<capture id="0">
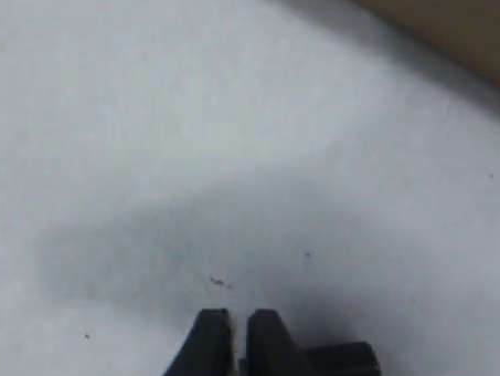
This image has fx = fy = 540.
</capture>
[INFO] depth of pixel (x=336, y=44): 12.8 centimeters.
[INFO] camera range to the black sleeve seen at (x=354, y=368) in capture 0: 12.7 centimeters.
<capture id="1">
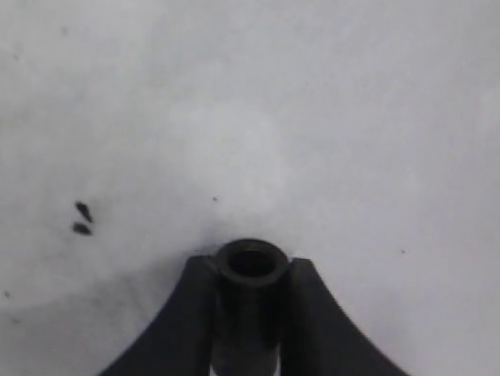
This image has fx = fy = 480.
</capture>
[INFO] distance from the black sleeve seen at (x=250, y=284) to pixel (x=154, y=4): 6.4 centimeters.
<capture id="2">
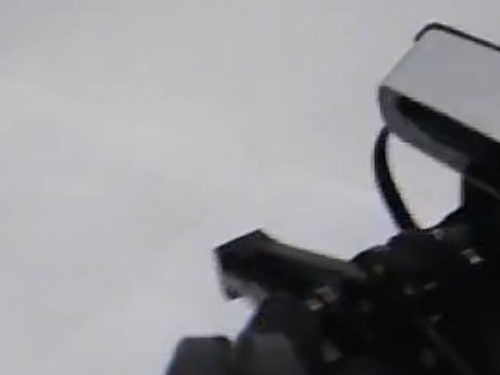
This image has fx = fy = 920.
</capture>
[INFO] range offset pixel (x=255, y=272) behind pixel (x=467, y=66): 7.2 centimeters.
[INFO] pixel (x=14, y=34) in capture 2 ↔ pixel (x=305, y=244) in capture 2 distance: 36.1 centimeters.
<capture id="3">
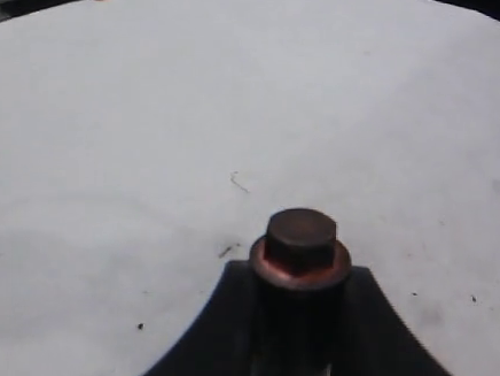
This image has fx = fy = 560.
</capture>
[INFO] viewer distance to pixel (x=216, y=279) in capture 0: 13.6 centimeters.
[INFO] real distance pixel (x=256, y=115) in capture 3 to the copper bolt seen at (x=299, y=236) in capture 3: 38.5 centimeters.
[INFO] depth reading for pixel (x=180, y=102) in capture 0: 12.6 centimeters.
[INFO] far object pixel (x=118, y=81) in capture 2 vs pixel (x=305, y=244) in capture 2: Pixel (x=118, y=81) in capture 2.
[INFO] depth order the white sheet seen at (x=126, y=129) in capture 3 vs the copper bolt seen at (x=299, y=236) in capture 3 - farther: The white sheet.
